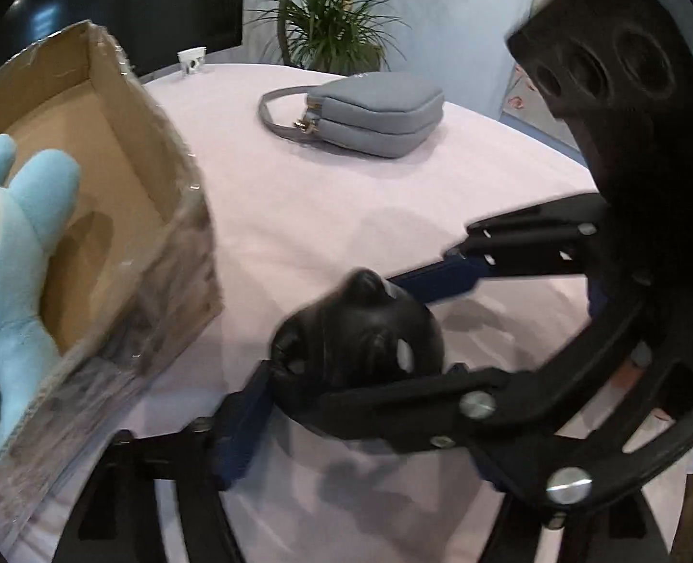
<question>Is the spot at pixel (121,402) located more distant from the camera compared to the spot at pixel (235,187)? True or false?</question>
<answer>False.</answer>
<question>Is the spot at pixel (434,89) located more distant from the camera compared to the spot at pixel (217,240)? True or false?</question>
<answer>True.</answer>
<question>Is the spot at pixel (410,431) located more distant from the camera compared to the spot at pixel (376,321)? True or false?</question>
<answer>False.</answer>
